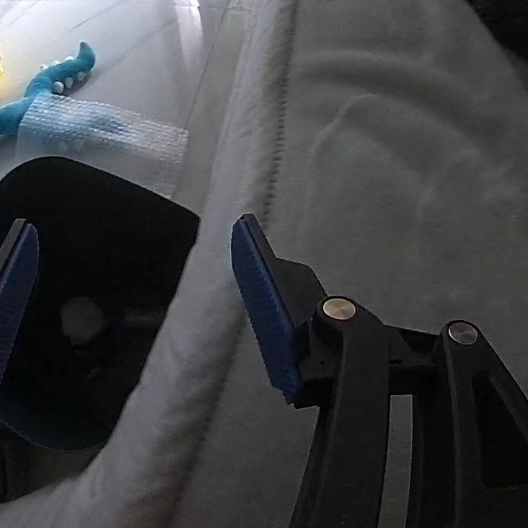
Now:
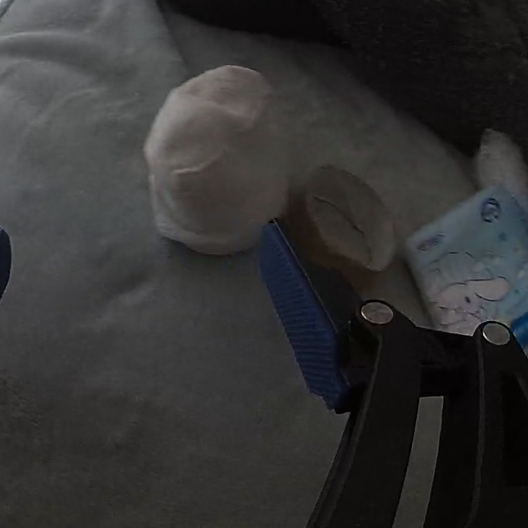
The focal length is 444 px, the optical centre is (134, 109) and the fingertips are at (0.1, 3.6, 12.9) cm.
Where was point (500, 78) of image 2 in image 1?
out of view
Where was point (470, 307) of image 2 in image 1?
out of view
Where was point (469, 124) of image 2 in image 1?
out of view
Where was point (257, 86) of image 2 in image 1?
out of view
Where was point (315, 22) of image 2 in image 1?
out of view
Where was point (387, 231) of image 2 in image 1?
out of view
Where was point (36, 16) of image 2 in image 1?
[351, 28]
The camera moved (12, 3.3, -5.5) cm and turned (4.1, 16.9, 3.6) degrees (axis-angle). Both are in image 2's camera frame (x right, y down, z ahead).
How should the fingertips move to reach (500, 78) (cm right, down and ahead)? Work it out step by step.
Same point in image 1: out of view, so can't triangulate
Estimated depth ≈ 18.6 cm
Right of the camera ≈ 20.6 cm
Down from the camera ≈ -1.8 cm
From the fingertips = (right, down, depth) - fingertips = (20.6, -1.8, 18.6) - (0.1, 3.6, 12.9) = (20.5, -5.4, 5.7) cm
Between the fingers? no
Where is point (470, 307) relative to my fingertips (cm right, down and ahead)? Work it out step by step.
Same point in image 1: out of view, so can't triangulate
Estimated depth ≈ 12.7 cm
Right of the camera ≈ 13.6 cm
Down from the camera ≈ 8.0 cm
From the fingertips = (right, down, depth) - fingertips = (13.6, 8.0, 12.7) - (0.1, 3.6, 12.9) = (13.5, 4.4, -0.2) cm
Between the fingers? no
